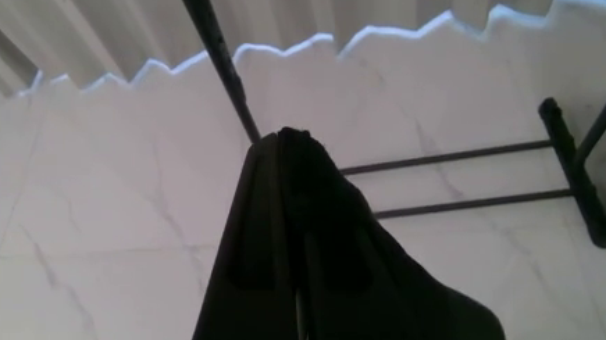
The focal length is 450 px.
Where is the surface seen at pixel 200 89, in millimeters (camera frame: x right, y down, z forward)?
(-351, -277, 1512)

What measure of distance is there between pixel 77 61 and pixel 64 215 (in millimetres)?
564

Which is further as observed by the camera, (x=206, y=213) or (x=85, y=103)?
(x=85, y=103)

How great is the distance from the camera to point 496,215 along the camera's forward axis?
1.17m

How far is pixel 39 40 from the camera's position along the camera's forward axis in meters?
1.42

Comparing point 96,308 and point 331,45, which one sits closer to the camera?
point 96,308

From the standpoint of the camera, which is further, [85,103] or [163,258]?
[85,103]

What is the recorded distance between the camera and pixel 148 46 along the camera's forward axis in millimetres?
1514

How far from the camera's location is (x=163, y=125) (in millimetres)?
1462

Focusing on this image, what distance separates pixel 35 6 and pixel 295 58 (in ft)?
2.79

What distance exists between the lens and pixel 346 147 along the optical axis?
1329 mm

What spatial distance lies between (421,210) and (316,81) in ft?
1.75

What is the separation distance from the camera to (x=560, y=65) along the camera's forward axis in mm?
1355

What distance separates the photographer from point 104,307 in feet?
3.86

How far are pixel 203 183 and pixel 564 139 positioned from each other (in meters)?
0.96

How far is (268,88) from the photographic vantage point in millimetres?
1474

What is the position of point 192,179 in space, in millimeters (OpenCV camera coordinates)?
(-338, 30, 1348)

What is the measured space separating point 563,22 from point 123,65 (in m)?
1.41

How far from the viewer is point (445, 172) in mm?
1244

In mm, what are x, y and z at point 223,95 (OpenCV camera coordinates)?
(-267, -250, 1477)

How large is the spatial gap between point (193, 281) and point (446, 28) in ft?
3.59
